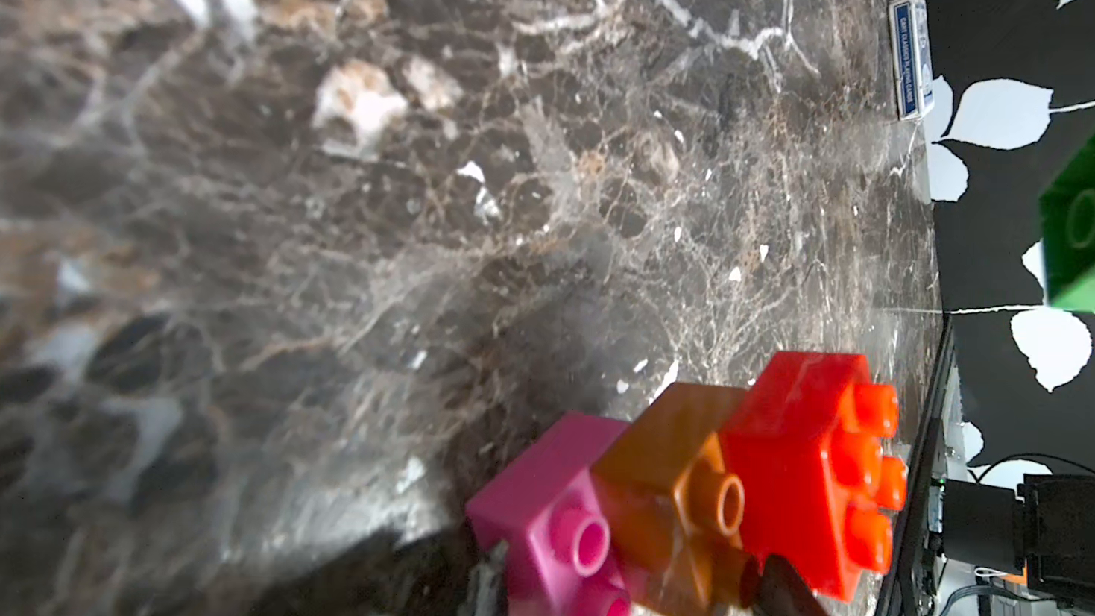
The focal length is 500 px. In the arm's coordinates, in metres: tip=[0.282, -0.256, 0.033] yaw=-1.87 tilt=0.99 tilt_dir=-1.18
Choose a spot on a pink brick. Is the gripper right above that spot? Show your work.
Pink brick: at (569, 607)
Where the gripper would land: (620, 578)
Offset right in the image ≈ -0.010 m
Offset up in the image ≈ -0.003 m
Image right, in the arm's axes = (cos(yaw), sin(yaw)) = (cos(-1.87), sin(-1.87)) = (-0.295, -0.956)
Image up, in the arm's axes = (-sin(yaw), cos(yaw)) = (0.956, -0.295)
Move = offset right × image right + offset up × image up = -0.010 × (-0.295, -0.956) + (-0.003) × (0.956, -0.295) = (0.000, 0.010) m
New position = tip + move = (0.282, -0.256) + (0.000, 0.010) = (0.282, -0.246) m
Distance to move = √(0.000² + 0.010²) = 0.010 m
Lined up (within 0.02 m)? 0.010 < 0.02, so yes
